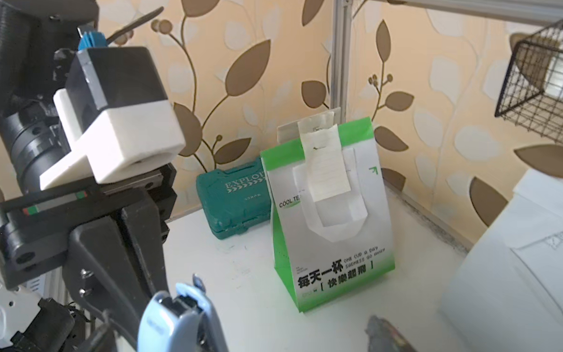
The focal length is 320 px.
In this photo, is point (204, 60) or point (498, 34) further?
point (204, 60)

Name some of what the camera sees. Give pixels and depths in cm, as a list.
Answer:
- green-and-white bag [332,219]: 55.4 cm

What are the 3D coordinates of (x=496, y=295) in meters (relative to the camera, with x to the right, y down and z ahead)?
(0.290, 0.151, 0.492)

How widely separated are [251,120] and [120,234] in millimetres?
658

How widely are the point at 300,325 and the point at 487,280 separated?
28.5cm

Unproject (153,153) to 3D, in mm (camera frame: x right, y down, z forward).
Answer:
(-54, -9, 126)

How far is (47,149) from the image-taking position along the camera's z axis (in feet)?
0.634

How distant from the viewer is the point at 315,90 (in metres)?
0.884

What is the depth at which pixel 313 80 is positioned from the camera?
0.865m

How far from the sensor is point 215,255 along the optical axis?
690 millimetres

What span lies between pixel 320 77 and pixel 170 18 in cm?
42.4

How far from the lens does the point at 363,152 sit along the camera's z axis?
558 millimetres

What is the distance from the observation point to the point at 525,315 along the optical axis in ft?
1.519

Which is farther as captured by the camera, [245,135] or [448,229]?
[245,135]

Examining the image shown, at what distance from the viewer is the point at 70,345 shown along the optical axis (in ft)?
1.618

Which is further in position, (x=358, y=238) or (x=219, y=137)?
(x=219, y=137)

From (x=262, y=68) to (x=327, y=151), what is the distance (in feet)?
1.076

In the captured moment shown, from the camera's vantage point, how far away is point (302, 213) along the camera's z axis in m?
0.536
